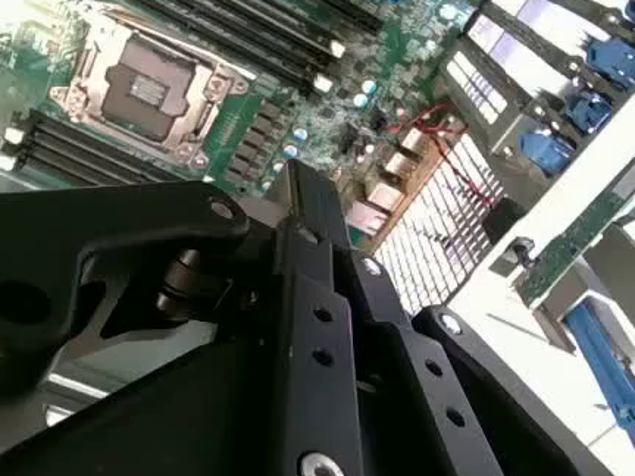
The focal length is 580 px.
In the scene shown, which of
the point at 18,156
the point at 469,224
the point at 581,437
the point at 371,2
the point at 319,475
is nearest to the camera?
the point at 319,475

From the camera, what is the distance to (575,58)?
228mm

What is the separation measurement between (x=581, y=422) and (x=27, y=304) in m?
0.58

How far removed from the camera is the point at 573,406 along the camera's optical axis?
0.54 m

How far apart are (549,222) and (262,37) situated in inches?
7.30

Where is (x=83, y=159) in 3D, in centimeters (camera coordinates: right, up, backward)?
(-14.7, 4.9, -35.4)

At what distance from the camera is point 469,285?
23.5cm

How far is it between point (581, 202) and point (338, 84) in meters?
0.17

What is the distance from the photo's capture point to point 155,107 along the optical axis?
1.107ft

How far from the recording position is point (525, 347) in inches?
19.45

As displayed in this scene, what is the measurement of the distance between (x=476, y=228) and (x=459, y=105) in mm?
67

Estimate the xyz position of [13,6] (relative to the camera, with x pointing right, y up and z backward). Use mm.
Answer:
(-167, 127, -303)

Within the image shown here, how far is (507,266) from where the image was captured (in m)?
0.23

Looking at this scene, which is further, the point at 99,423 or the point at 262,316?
the point at 262,316

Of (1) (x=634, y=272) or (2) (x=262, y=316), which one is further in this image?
(1) (x=634, y=272)

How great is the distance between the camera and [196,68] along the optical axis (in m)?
0.32

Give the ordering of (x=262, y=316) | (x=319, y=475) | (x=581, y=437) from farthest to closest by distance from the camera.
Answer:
(x=581, y=437) → (x=262, y=316) → (x=319, y=475)

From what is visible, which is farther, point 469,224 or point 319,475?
point 469,224

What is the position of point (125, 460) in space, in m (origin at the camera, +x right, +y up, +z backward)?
(-0.021, -0.024, -0.062)

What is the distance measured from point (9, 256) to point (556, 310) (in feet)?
1.35

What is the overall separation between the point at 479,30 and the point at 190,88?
0.16 metres

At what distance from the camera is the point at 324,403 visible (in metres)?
0.07

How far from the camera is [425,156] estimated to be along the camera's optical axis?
0.35 meters
